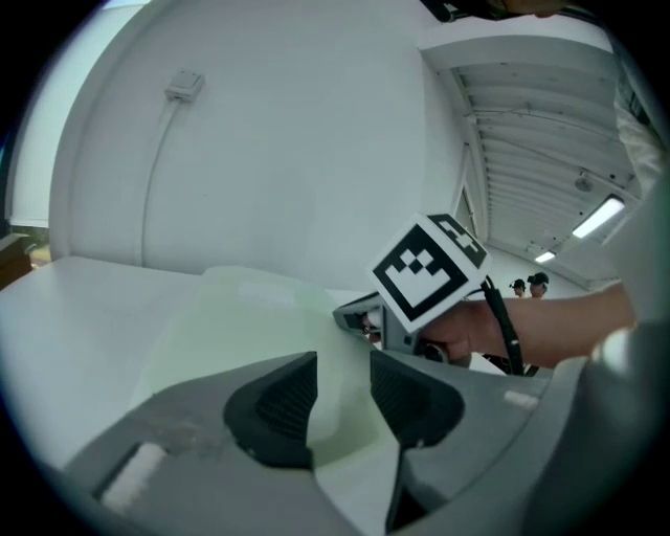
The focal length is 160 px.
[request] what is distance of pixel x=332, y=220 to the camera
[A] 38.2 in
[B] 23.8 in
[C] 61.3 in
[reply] [B] 23.8 in
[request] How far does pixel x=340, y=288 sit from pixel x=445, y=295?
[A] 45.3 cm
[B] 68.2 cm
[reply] [B] 68.2 cm
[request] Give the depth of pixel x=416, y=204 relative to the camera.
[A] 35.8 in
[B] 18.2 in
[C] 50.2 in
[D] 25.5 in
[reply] [A] 35.8 in
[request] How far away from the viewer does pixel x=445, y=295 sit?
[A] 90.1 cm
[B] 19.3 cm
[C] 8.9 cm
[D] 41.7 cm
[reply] [C] 8.9 cm
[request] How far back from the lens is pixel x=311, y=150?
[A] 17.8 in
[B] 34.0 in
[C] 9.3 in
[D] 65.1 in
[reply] [A] 17.8 in
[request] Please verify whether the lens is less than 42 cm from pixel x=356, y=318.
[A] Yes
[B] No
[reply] [A] Yes
